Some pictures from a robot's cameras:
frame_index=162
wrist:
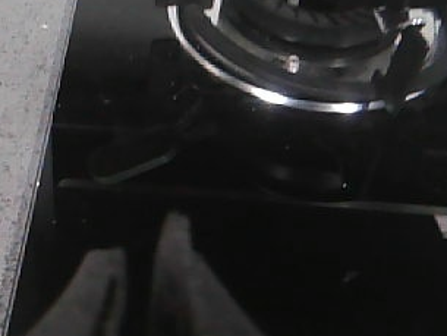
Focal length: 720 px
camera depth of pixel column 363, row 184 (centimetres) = 37.3
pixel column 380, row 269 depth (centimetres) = 33.8
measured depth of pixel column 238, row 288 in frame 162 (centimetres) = 32.0
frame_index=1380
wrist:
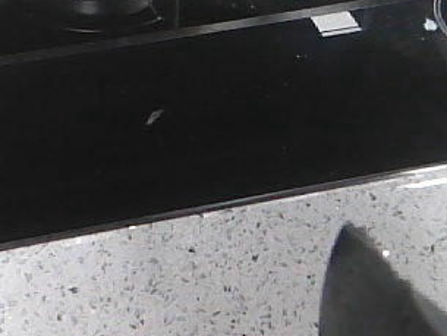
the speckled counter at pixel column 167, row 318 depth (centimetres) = 26.5
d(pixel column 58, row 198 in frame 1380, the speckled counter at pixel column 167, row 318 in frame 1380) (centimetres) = 6.5
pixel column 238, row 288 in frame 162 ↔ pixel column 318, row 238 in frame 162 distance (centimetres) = 5.0
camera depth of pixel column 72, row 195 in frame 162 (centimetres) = 34.1
